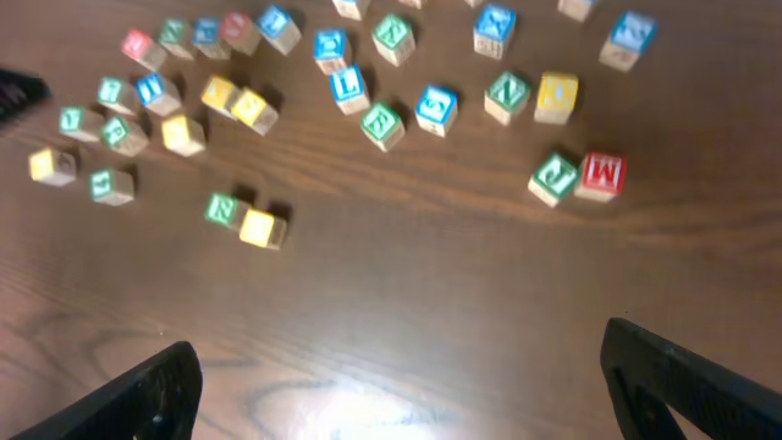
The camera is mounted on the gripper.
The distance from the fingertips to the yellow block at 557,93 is 32.7cm.
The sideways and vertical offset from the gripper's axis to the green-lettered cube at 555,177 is 14.1cm right and 3.7cm down.
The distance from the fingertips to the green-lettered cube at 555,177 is 28.8cm.
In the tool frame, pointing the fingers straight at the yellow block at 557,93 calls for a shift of 14.8cm right and 2.7cm up.
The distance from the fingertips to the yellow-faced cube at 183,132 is 41.4cm.
